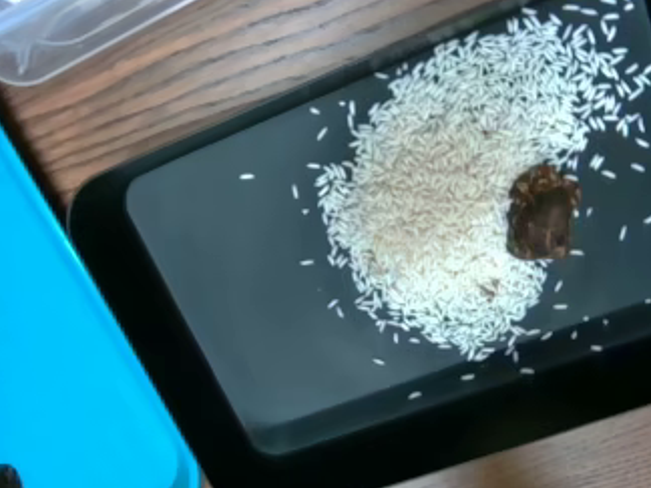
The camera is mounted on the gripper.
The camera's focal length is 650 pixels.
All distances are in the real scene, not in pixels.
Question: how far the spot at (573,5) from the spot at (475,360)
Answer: Close to 170 millimeters.

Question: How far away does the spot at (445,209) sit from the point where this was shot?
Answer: It's roughly 301 millimeters from the lens.

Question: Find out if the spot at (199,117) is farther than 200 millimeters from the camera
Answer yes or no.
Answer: yes

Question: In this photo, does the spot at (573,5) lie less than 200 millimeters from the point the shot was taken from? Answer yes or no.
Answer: no

